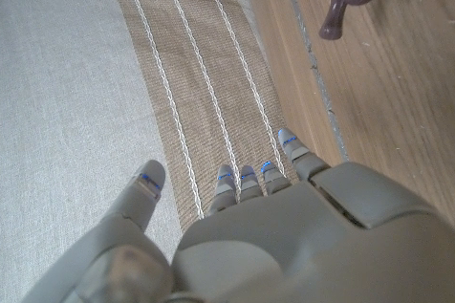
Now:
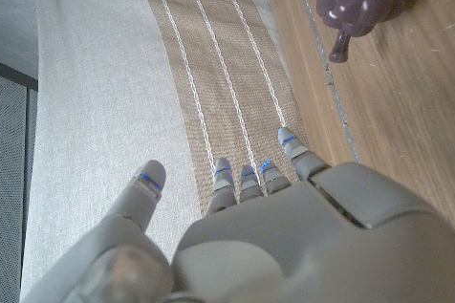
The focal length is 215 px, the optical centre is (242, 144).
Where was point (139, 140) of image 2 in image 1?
[102, 134]
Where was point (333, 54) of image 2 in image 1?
[325, 29]
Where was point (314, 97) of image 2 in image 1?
[295, 82]
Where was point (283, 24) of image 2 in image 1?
[259, 1]
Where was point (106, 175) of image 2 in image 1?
[65, 175]
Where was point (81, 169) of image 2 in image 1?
[34, 170]
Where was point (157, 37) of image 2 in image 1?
[117, 15]
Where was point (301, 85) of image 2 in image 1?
[280, 69]
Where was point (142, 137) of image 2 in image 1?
[106, 130]
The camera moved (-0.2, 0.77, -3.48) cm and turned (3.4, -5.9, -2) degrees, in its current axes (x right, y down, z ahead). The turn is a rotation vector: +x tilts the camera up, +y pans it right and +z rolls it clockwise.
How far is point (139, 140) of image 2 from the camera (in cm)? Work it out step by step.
Match in image 1: (102, 134)
Lens distortion: small
With the camera's turn undone = (102, 134) rotated by (-3.4, 5.9, 2) degrees = (132, 143)
Disparity in x = 132 - 139 = -7 px, too small to triangulate
Depth by eye ≈ 61.5 cm
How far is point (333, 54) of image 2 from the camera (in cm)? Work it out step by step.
Match in image 1: (325, 29)
Lens distortion: small, but non-square pixels can throw off triangulation
Depth by eye ≈ 17.4 cm
